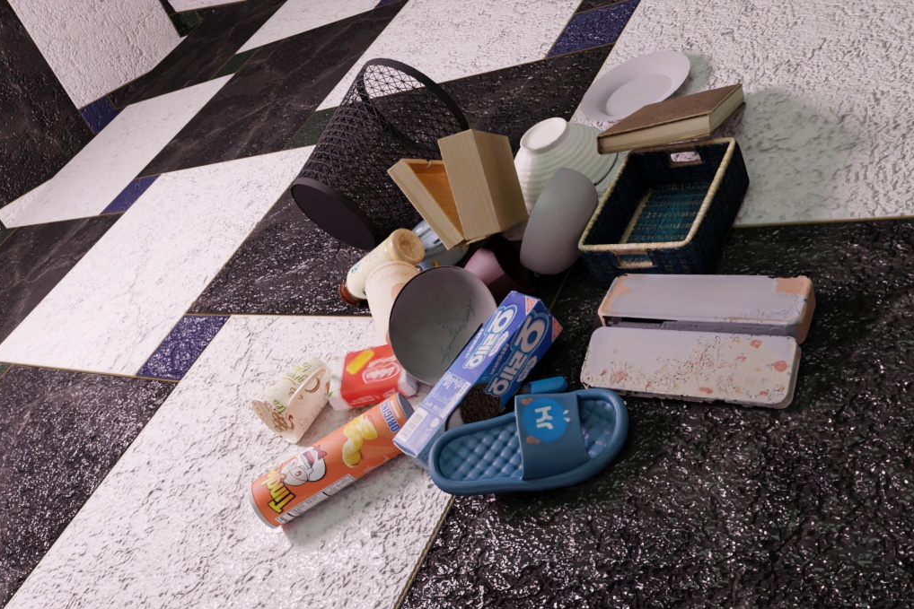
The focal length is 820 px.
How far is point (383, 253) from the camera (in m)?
1.167
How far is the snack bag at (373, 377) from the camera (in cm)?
106.3
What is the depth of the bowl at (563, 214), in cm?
102.9
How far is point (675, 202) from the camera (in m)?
0.946
